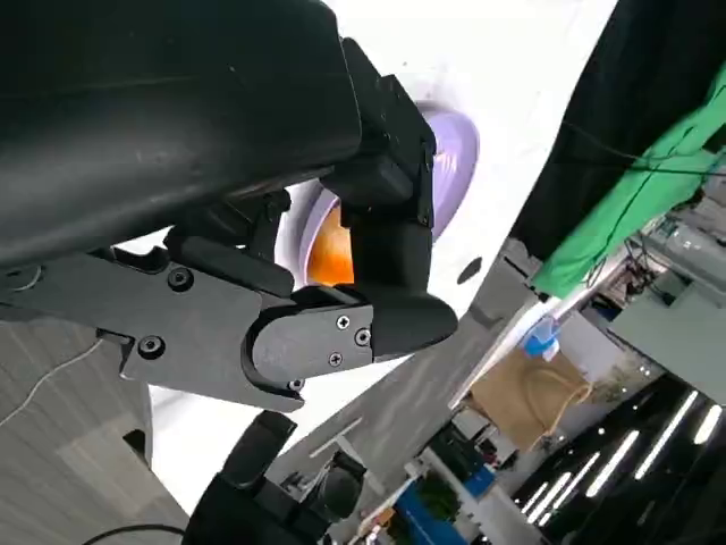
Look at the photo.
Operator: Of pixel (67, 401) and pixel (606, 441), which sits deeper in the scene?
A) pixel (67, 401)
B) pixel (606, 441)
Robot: B)
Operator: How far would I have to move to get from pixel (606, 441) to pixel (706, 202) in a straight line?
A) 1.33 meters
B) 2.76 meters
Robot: B)
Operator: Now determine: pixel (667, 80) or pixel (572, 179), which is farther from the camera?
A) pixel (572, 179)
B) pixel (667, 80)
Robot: A)
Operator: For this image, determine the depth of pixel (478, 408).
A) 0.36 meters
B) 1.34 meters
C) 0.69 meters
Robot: B)
